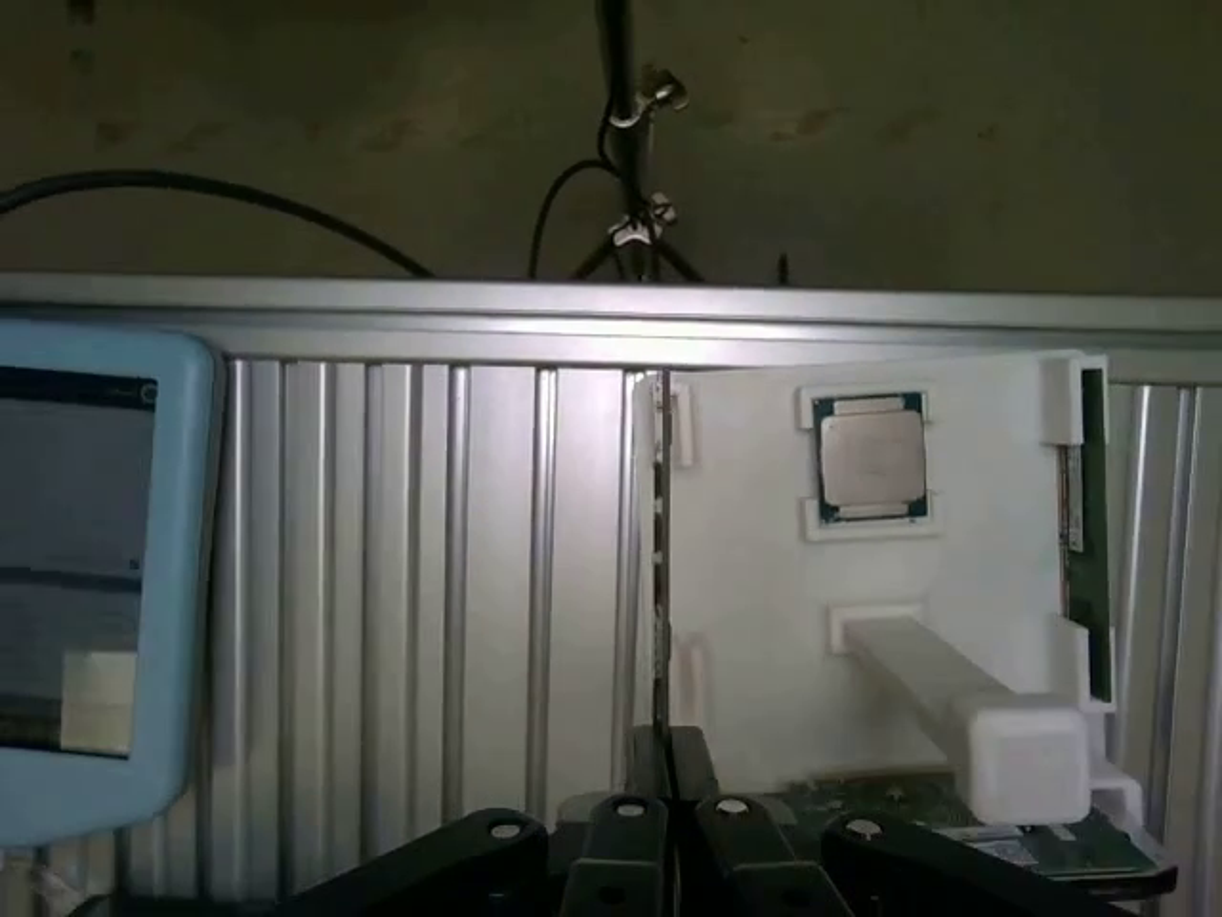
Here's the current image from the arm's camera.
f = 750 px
From the lens, the processor chip seen at (867,438) is about 0.308 m away.
A gripper closing on the processor chip seen at (867,438) needs an opening of about 0.044 m.
